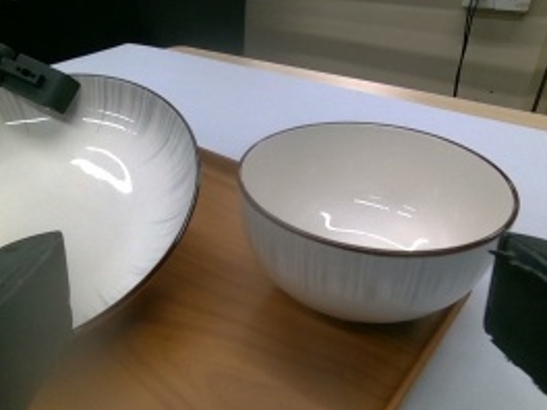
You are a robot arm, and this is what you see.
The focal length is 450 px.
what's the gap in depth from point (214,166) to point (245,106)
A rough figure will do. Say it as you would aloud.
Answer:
twelve centimetres
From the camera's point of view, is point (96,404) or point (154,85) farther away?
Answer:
point (154,85)
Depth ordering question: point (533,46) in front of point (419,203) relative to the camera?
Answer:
no
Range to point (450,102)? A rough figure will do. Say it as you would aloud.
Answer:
fifty-three centimetres
